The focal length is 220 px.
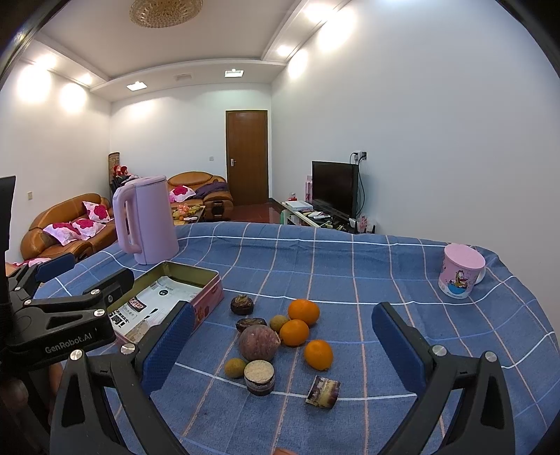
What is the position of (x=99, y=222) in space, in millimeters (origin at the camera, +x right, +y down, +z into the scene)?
(-2477, -253, 2125)

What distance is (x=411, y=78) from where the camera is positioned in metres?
0.91

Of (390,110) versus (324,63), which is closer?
(390,110)

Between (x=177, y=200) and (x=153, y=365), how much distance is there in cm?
358.5

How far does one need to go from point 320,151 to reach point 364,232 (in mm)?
1288

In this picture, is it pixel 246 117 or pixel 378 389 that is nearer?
pixel 378 389

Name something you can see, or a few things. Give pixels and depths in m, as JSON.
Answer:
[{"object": "big purple passion fruit", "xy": [259, 342], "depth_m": 0.228}, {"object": "pink cartoon cup", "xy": [459, 269], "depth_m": 0.304}]

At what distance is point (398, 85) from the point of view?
1031 millimetres

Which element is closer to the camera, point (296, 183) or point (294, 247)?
point (294, 247)

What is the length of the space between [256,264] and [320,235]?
0.537ft

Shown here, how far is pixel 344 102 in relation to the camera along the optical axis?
168.1cm

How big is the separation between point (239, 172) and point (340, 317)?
4359mm

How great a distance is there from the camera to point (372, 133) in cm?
143.8

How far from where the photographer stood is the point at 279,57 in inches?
103.68

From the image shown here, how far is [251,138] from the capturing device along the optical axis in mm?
4110

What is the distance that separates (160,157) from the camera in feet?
11.87

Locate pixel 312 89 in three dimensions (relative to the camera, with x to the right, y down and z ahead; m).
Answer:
(0.381, -1.916, 2.207)

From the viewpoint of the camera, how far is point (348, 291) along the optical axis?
1.258ft
